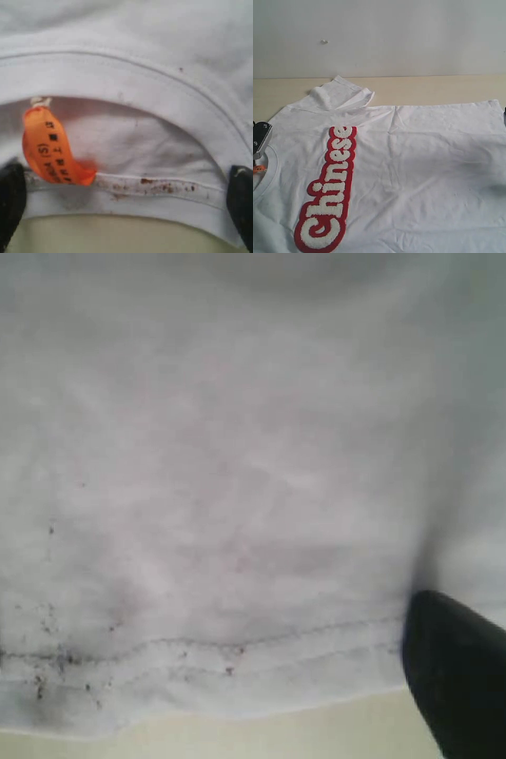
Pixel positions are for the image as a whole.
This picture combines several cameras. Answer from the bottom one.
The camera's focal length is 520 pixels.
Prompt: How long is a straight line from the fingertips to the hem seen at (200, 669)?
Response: I estimate 0.013 m.

